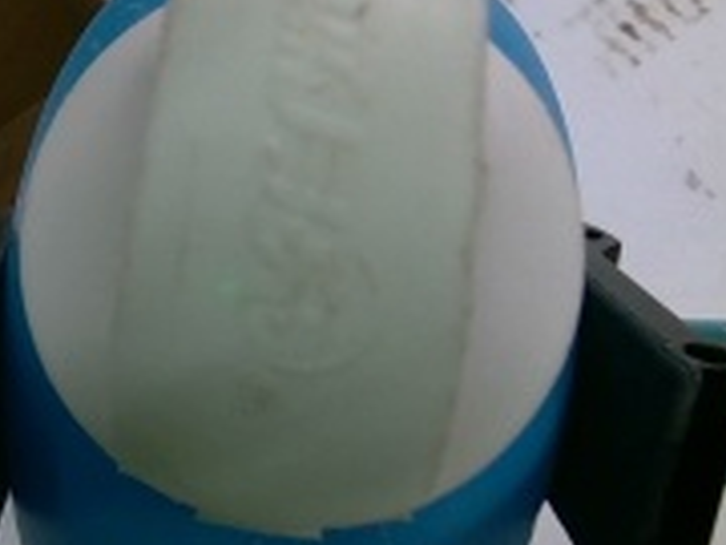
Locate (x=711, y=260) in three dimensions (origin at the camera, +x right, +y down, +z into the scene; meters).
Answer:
(0.162, -0.006, 0.457)

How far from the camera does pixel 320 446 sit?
6.8cm

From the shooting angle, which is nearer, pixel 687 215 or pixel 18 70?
pixel 18 70

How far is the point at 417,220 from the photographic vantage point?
6.6cm

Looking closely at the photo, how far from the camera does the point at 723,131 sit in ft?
1.526

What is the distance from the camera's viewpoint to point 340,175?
0.064 m

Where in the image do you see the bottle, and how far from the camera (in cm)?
[292, 296], 6.5 cm

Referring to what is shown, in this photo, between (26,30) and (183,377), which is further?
(26,30)

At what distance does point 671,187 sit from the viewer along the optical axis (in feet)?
1.504

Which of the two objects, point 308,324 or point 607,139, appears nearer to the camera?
point 308,324

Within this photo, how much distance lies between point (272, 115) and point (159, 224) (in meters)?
0.012

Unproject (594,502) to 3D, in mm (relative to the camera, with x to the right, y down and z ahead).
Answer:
(23, 23, 96)

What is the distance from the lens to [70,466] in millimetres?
79

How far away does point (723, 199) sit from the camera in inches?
18.16

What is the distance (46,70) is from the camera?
39.6 cm

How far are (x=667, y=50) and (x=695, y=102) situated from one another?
29 millimetres

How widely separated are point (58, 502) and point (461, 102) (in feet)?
0.173

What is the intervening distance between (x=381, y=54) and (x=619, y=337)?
0.040 metres
